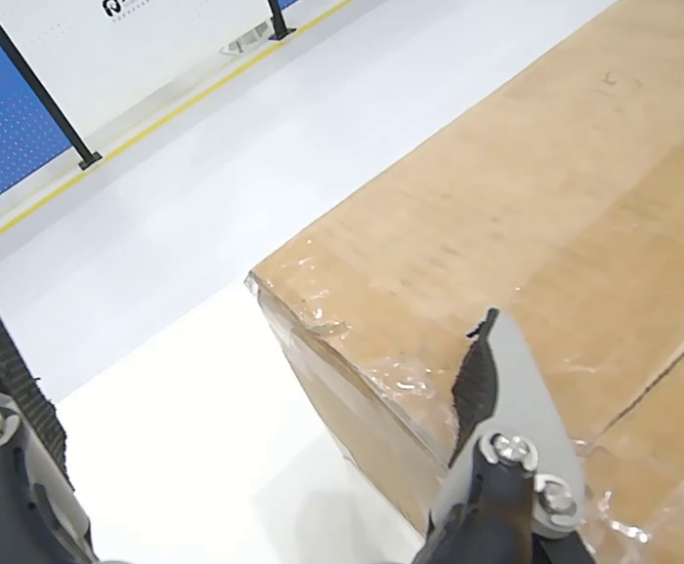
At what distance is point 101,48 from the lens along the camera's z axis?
2.240 m

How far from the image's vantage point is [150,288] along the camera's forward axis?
1.536m

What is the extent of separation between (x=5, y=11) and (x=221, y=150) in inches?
48.76

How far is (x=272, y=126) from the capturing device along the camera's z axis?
2075mm

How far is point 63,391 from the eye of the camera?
51.62 inches

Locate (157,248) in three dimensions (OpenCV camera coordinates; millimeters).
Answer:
(-686, -129, 1678)

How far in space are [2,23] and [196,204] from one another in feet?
4.484

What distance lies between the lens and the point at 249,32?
2787mm

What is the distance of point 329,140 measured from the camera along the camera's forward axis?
186.8 cm

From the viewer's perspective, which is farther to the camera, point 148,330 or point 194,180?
point 194,180

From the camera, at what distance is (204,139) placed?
2.182m

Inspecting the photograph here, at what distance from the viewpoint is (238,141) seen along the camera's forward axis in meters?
2.068

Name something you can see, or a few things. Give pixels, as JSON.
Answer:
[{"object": "box", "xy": [669, 234]}]

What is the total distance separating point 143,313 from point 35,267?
77.9cm

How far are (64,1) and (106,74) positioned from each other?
1.235ft

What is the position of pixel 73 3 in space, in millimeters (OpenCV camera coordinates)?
(-1290, -1378, 2082)
